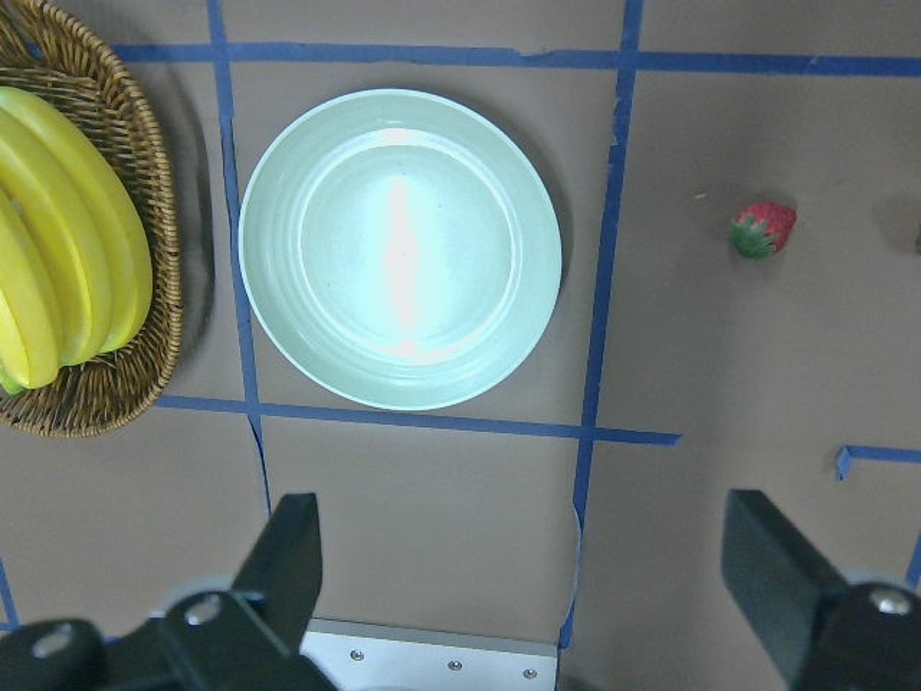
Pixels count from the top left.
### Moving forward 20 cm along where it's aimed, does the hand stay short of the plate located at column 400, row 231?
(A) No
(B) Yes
(B)

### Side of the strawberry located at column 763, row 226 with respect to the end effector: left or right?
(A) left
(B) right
(B)

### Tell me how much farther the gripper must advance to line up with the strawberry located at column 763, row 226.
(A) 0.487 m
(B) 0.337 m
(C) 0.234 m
(C)

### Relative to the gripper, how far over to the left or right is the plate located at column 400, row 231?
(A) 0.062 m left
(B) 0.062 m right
(A)

